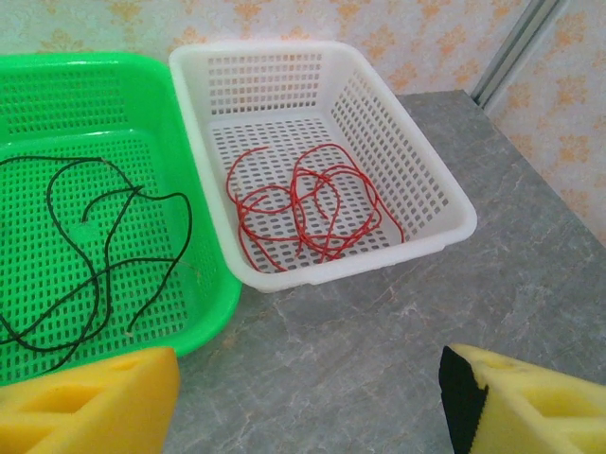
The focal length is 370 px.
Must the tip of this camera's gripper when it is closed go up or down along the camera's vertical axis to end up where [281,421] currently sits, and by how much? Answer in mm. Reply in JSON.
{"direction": "down", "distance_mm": 143}

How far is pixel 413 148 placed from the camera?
0.45 metres

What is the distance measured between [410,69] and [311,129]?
22.5cm

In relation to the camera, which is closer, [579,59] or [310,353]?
[310,353]

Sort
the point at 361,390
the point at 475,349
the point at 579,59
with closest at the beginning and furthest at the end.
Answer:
the point at 475,349
the point at 361,390
the point at 579,59

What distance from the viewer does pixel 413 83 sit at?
67.1 centimetres

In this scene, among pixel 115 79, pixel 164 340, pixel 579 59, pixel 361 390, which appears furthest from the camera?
pixel 579 59

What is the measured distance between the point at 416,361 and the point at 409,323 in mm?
43

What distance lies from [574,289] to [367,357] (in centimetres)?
31.6

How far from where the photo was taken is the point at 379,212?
1.588 ft

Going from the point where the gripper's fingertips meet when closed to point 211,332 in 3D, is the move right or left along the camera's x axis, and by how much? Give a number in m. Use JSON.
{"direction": "left", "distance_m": 0.066}

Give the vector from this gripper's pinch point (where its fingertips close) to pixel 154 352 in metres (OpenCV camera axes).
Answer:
(-0.035, -0.006, -0.007)

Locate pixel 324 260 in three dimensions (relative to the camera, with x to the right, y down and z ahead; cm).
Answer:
(3.0, 3.8, 43.6)

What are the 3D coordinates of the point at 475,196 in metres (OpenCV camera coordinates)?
(0.267, -0.048, 0.558)

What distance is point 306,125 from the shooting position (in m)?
0.57

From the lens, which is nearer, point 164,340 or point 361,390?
point 164,340

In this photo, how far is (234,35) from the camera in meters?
0.48

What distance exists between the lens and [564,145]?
24.86 inches

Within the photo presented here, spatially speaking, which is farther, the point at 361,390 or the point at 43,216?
the point at 43,216

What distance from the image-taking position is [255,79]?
1.706 feet

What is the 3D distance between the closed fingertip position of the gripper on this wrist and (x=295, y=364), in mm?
296

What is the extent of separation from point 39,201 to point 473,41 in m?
0.70

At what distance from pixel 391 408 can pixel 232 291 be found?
0.20 metres

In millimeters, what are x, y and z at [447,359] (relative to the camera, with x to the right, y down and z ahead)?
(35, 31, 88)

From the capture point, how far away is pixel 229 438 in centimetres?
32.5

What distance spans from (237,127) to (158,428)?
49.5cm

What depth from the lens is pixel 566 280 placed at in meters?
0.50
